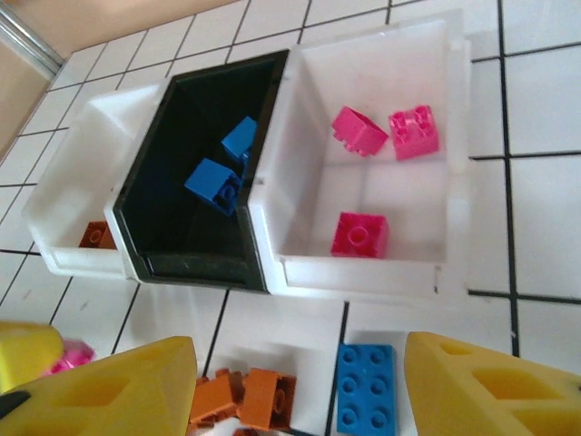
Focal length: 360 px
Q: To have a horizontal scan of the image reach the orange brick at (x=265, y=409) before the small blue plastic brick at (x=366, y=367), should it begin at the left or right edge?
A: left
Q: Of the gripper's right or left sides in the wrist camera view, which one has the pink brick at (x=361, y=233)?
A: right
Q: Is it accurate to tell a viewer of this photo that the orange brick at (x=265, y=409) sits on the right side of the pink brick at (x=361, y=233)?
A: no
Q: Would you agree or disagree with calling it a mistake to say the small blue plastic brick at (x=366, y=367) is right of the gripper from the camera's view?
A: disagree
